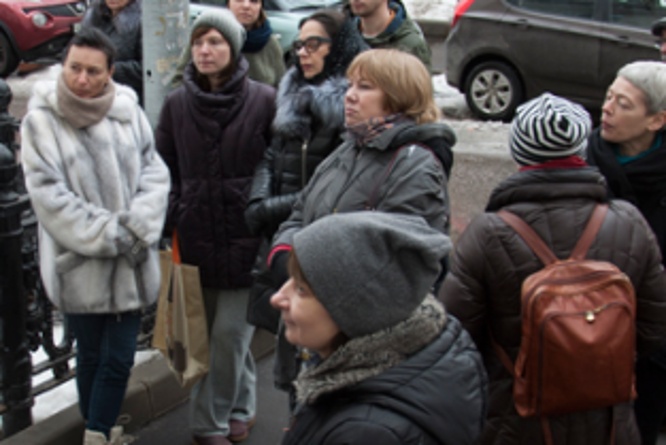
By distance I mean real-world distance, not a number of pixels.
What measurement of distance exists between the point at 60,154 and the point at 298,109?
96cm

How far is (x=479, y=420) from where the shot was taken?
241cm

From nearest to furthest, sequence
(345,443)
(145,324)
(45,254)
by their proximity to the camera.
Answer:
1. (345,443)
2. (45,254)
3. (145,324)

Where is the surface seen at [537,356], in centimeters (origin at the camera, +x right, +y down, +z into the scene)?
(54, 36, 305)

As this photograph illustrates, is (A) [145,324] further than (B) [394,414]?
Yes

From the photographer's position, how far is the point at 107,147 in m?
4.30

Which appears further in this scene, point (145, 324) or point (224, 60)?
point (145, 324)

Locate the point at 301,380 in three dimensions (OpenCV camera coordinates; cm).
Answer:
(-7, 34, 241)

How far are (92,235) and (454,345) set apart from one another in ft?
6.79

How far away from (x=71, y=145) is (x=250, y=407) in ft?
4.96

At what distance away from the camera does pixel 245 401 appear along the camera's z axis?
16.5ft

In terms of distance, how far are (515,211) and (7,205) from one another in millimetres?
2238

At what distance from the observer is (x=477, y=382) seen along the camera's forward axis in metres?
2.45

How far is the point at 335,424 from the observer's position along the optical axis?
2.28 metres

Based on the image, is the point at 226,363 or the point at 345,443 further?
the point at 226,363

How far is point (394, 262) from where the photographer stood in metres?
2.38

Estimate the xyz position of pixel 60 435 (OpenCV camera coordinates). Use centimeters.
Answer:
(-113, 89, 464)

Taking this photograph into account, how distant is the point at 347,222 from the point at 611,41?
10736mm

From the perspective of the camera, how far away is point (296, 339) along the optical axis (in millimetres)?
2418

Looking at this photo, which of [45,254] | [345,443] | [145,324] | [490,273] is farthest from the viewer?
[145,324]

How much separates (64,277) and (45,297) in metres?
0.78

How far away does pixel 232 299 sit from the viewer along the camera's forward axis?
4.78 metres

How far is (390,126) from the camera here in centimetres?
386
